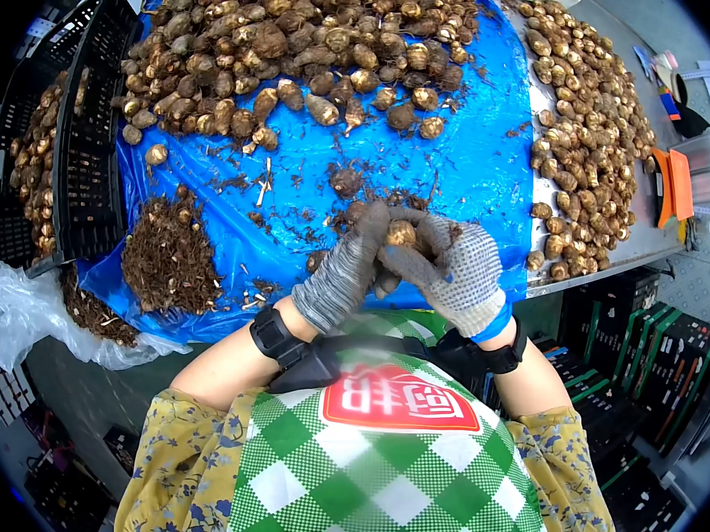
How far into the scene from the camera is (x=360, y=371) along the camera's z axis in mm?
235

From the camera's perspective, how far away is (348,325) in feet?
1.115

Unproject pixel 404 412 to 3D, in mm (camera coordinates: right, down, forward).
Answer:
(38, 113, 184)

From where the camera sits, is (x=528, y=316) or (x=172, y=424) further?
(x=528, y=316)

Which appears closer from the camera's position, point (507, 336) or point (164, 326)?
point (507, 336)

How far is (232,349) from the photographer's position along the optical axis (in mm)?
236

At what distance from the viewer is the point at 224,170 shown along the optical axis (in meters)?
0.413

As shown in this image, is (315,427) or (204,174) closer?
(315,427)

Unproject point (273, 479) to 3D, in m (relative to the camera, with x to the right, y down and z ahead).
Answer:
(-0.055, 0.140, 0.132)

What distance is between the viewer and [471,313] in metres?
0.223

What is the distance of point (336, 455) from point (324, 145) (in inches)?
16.68

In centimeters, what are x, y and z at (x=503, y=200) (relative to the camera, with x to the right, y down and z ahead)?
(28.0, -12.5, 44.7)

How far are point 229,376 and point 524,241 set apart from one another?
0.525 metres

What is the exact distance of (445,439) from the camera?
161 millimetres

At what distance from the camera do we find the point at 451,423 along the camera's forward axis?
172 mm

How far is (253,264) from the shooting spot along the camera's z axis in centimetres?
44.4

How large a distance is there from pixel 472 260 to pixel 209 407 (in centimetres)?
28.5

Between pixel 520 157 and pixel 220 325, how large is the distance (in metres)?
0.651

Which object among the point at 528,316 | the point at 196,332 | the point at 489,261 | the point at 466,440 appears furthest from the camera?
the point at 528,316

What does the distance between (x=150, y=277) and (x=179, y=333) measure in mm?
122

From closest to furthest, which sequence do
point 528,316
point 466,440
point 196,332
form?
point 466,440 < point 196,332 < point 528,316

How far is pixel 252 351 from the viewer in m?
0.237

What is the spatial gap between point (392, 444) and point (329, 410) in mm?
54
